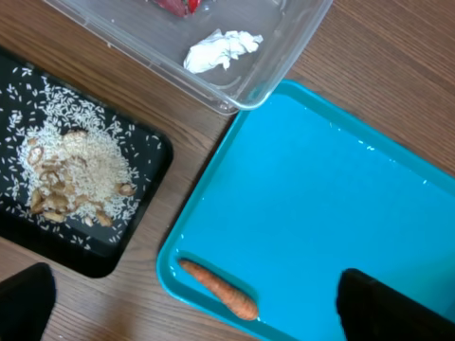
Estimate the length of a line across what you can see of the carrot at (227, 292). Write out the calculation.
Real size ~ 10.8 cm
Opposite edges: (191, 261), (255, 317)
Apparent size = sqrt((255 - 191)**2 + (317 - 261)**2) = 85 px
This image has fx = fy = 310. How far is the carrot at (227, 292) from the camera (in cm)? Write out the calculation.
Depth = focal length * real size / apparent size = 310 * 10.8 / 85 = 39.4 cm
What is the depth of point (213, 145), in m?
0.377
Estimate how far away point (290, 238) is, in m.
0.398
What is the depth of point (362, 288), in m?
0.082
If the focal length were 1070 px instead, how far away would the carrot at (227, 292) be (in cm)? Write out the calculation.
Depth = focal length * real size / apparent size = 1070 * 10.8 / 85 = 136.0 cm
